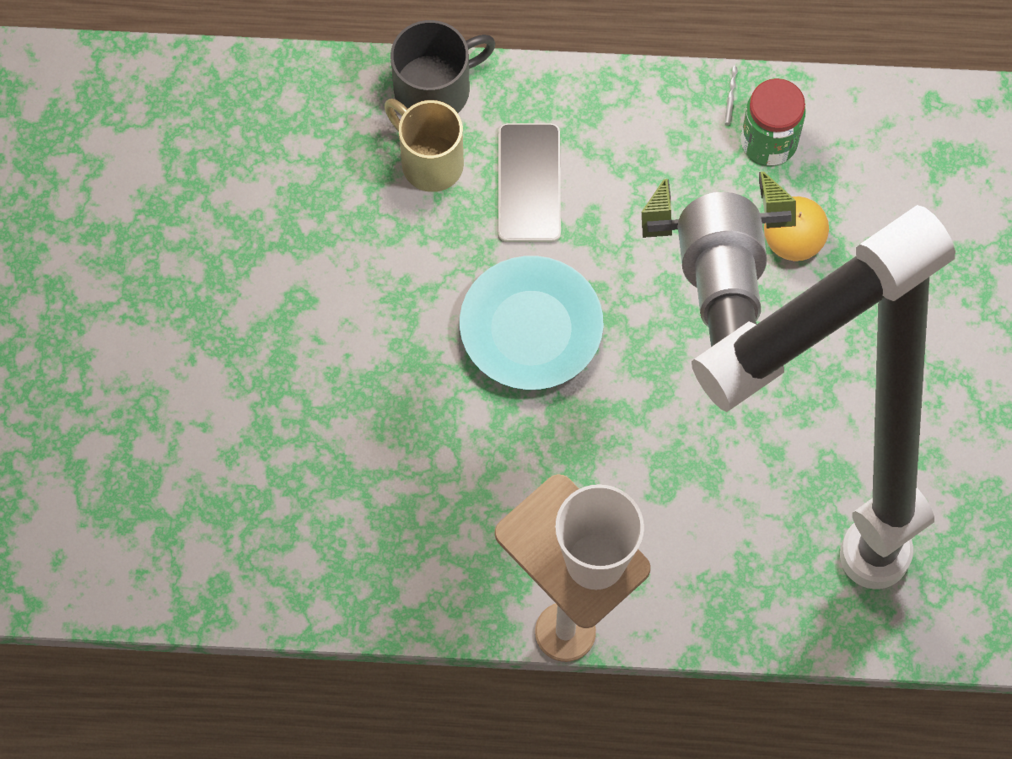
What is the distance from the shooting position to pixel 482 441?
2730 millimetres

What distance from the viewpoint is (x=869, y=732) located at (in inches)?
129.22

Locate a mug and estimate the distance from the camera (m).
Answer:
(428, 143), 2.848 m

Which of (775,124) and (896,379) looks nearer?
(896,379)

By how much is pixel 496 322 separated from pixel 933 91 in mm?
570

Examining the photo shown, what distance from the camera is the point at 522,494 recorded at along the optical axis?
8.890 ft

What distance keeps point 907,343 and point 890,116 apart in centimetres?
71.4

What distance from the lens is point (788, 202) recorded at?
93.44 inches

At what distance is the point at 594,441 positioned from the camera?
273.0 centimetres

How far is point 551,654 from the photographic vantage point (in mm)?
2641

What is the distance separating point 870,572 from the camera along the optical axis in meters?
2.644

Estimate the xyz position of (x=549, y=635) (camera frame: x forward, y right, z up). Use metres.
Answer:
(2.648, 0.045, -0.267)

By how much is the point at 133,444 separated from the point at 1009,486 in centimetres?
94.0

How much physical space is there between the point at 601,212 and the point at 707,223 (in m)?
0.504

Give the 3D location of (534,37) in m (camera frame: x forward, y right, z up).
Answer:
(3.630, 0.040, 0.489)

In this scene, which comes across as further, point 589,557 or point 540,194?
point 540,194

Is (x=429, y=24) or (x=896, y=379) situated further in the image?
(x=429, y=24)

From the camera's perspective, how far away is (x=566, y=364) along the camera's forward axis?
9.013ft
